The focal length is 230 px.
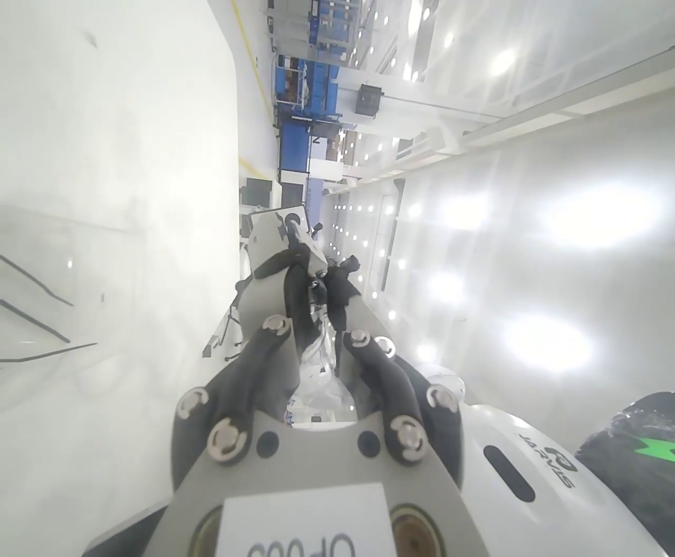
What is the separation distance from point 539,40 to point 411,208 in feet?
10.137

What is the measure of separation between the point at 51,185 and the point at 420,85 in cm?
634.9

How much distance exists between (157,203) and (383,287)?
647.6 centimetres

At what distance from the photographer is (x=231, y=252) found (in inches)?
24.78

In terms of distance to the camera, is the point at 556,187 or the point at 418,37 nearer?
the point at 556,187

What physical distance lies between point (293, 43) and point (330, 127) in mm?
1670

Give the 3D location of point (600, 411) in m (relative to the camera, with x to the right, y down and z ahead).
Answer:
(3.570, 1.739, 3.040)

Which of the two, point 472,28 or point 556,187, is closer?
point 556,187

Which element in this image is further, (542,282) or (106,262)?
(542,282)

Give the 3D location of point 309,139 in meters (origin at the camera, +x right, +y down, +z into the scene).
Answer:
(-0.369, -3.294, 5.641)

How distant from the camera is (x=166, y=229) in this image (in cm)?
31.3

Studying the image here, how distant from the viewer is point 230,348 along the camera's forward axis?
3086 mm

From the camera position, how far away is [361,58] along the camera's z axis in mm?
5012

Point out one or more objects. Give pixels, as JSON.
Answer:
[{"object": "clear tray", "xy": [53, 248]}, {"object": "black zip ties", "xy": [37, 282]}]

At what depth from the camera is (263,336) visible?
0.296 ft

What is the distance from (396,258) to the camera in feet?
20.008

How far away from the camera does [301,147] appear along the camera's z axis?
18.529ft

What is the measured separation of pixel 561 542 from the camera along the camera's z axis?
0.259 metres
